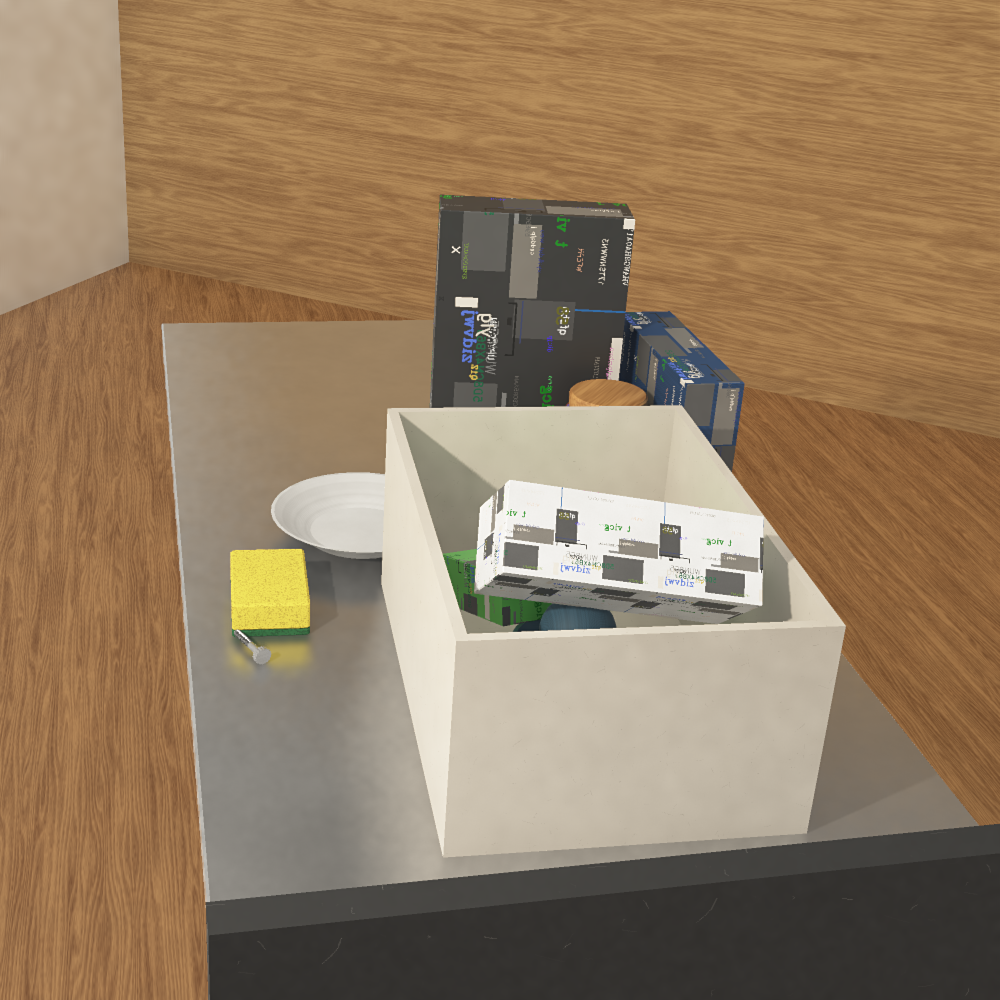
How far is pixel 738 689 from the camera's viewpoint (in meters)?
1.003

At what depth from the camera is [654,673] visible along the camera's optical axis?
3.232ft

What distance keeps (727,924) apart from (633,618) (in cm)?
65.8

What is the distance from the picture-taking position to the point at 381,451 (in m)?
1.616

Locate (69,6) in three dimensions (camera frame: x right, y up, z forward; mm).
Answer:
(-1183, 1356, 4156)

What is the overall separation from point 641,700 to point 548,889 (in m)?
0.356

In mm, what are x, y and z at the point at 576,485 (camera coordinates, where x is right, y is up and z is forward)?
(68, 13, 1338)

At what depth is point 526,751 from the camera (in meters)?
0.994

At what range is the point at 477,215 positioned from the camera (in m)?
1.437

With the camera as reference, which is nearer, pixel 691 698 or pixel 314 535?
pixel 691 698

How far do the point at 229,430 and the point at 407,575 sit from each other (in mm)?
533

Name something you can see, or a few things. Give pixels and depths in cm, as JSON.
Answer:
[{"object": "box", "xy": [619, 553], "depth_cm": 101.8}, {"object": "bolt", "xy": [257, 651], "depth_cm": 121.7}]

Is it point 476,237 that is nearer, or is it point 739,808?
point 739,808

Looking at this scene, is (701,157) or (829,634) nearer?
(829,634)

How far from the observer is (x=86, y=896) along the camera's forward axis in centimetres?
209.5

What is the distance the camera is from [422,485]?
51.59 inches

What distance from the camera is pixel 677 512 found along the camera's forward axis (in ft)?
3.402

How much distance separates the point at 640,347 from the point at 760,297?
2506 mm
